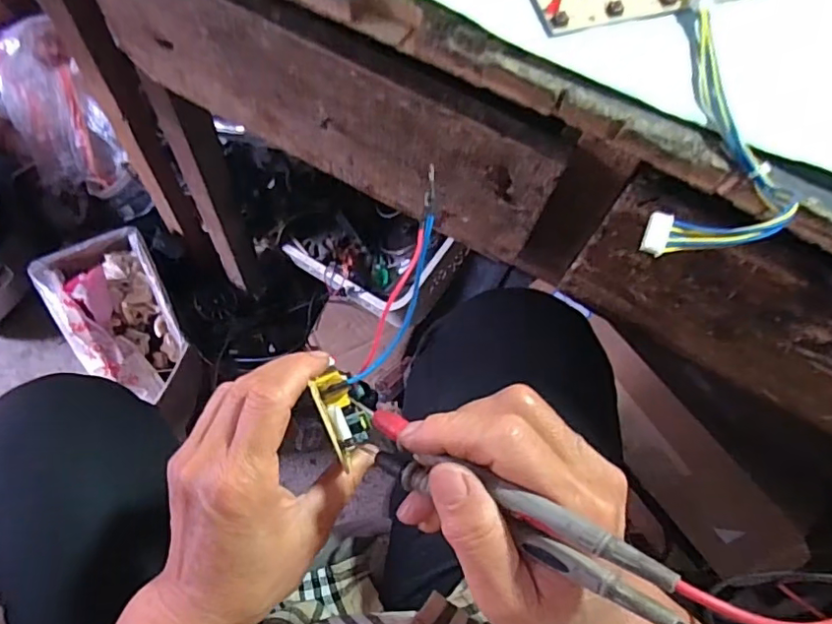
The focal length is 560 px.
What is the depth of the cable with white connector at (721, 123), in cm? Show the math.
Opposite edges: (701, 7), (659, 258)
Actual size ≈ 11.4 cm
Apparent size = √((701 - 659)² + (258 - 7)²) = 254 px
Depth = focal length × actual size / apparent size = 560 × 11.4 / 254 = 25.1 cm
